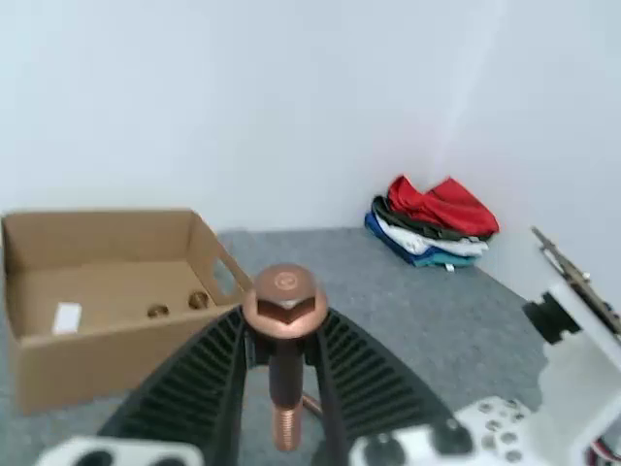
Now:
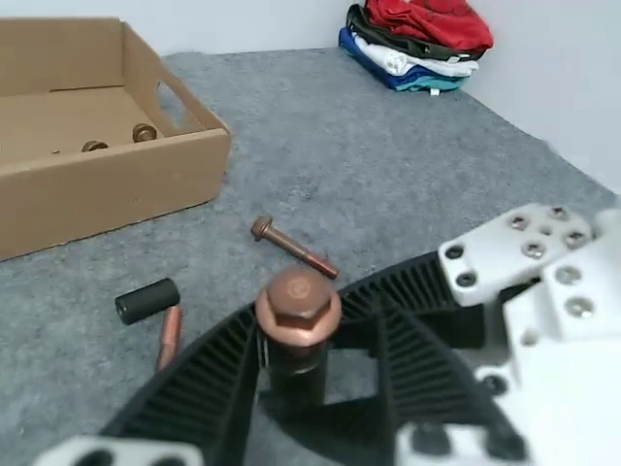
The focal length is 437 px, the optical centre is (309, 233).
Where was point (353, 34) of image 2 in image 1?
[377, 218]
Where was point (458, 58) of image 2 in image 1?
[468, 240]
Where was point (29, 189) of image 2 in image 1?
[110, 345]
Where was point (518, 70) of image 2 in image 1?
[524, 252]
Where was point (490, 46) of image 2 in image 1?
[496, 231]
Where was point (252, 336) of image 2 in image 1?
on the gripper
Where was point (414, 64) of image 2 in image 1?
[430, 245]
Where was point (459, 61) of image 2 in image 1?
[470, 242]
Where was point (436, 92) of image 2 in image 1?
[451, 268]
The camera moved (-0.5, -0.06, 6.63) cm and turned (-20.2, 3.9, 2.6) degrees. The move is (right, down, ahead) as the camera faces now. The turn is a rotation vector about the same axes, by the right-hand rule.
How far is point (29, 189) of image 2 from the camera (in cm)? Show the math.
Same point in image 1: (110, 345)
Lens distortion: small
Corrected for the turn = (110, 345) rotated by (20.2, -3.9, -2.6) degrees = (81, 199)
Parallax in x = 81 - 29 = 52 px
Pixels from centre = 81 - 309 = -228 px
Depth = (focal length * move right - pixels from centre * move ahead) / parallax = (437 * (-0.5) - (-228) * 6.63) / 52 = (-218.5 - (-1511.64)) / 52 = 1293.14 / 52 = 24.9 cm
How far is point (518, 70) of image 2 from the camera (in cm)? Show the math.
Same point in image 1: (524, 252)
Lens distortion: small
Corrected for the turn = (524, 252) rotated by (20.2, -3.9, -2.6) degrees = (495, 86)
Parallax in x = 495 - 518 = -23 px
Pixels from centre = 495 - 309 = 186 px
Depth = (focal length * move right - pixels from centre * move ahead) / parallax = (437 * (-0.5) - 186 * 6.63) / (-23) = (-218.5 - 1233.18) / (-23) = -1451.68 / (-23) = 63.1 cm
